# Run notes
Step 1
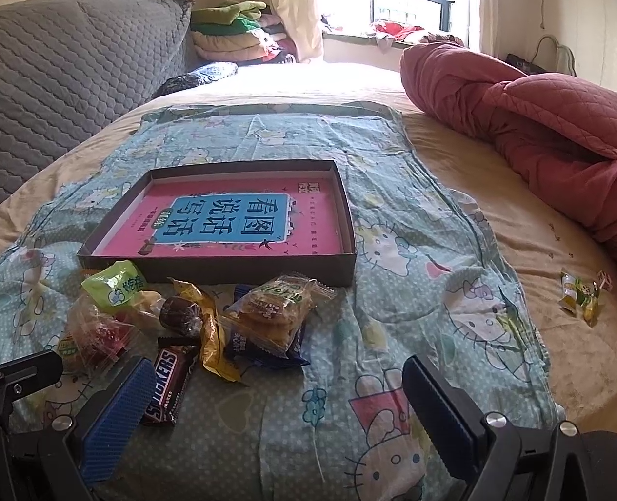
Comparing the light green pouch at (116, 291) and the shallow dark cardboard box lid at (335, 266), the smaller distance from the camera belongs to the light green pouch.
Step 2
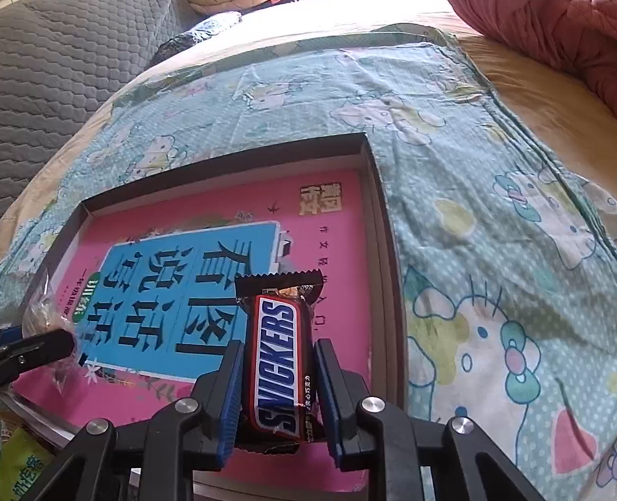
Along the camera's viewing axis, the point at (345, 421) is 70 mm out.
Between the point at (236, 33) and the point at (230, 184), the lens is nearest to the point at (230, 184).
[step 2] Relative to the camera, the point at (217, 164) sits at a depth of 231 mm.
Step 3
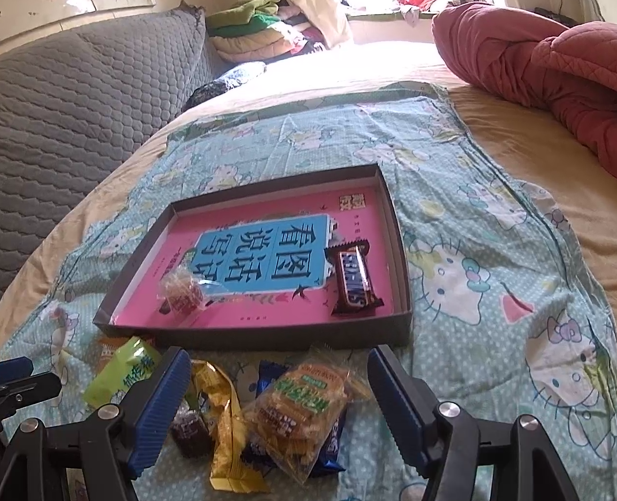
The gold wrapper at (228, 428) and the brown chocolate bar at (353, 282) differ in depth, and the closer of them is the gold wrapper.
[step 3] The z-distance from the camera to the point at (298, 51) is 1576 mm.
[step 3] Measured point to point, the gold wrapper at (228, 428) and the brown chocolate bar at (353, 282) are 138 mm apart.
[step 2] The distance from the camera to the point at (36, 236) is 293 mm.
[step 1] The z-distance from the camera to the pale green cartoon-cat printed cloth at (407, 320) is 250 mm.
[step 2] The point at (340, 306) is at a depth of 153 mm.
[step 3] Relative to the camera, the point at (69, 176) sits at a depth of 610 mm.
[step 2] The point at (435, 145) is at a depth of 231 mm.
